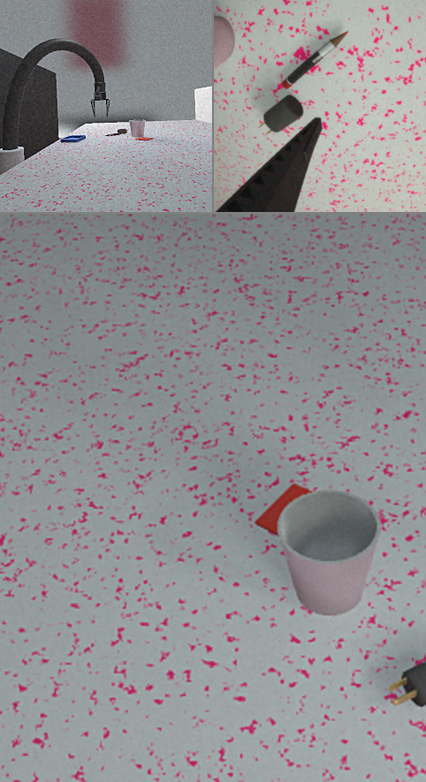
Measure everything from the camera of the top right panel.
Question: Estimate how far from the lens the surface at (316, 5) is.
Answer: Approx. 17.2cm.

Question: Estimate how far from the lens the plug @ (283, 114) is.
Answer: Approx. 21.4cm.

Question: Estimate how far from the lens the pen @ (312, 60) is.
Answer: Approx. 19.1cm.

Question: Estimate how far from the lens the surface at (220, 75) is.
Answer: Approx. 24.4cm.

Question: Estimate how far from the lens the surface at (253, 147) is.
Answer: Approx. 29.7cm.

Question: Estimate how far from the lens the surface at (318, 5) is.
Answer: Approx. 17.2cm.

